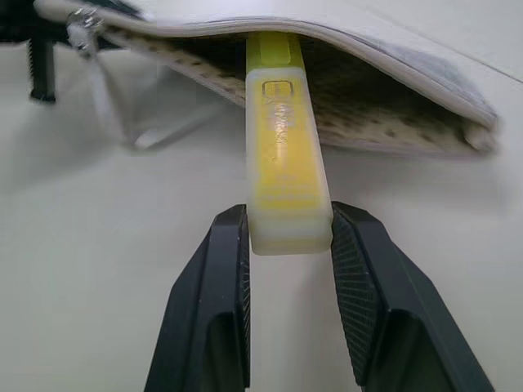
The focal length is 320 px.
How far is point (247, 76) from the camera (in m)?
0.122
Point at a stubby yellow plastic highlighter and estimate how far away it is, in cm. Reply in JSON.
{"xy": [289, 210], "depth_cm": 8.8}
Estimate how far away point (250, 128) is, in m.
0.107
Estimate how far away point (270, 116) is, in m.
0.107
